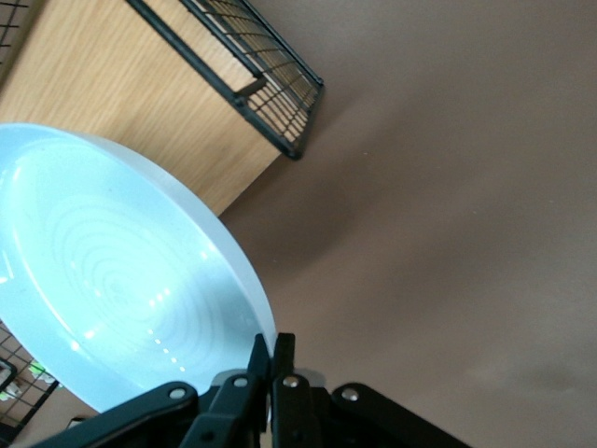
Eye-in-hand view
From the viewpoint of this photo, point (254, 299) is 0.140 m away.
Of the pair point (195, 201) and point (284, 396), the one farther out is point (195, 201).
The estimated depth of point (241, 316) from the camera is 0.159 m.
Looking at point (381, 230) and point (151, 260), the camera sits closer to point (151, 260).
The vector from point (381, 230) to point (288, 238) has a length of 0.109 m.
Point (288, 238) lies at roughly 0.430 m from the camera.
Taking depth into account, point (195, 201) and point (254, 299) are 0.044 m apart.
